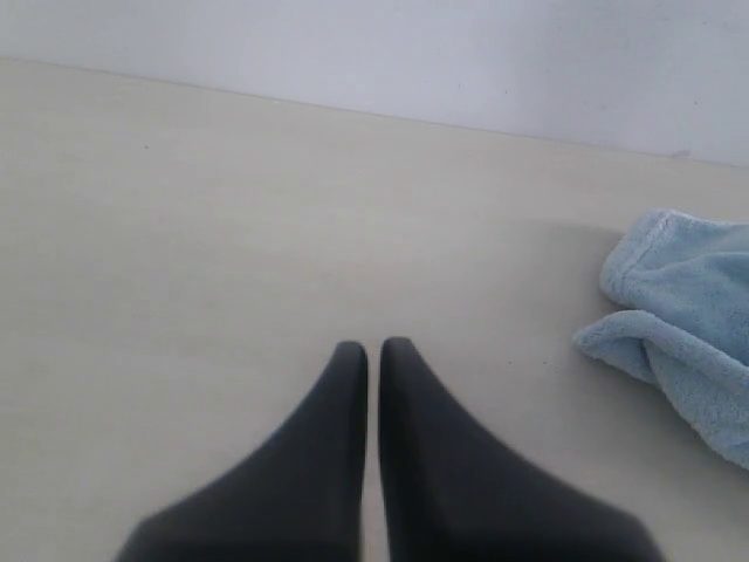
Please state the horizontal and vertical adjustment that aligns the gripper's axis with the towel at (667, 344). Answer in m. It's 0.16 m to the right and 0.09 m down.
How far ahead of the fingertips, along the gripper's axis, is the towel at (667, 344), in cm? 19 cm.
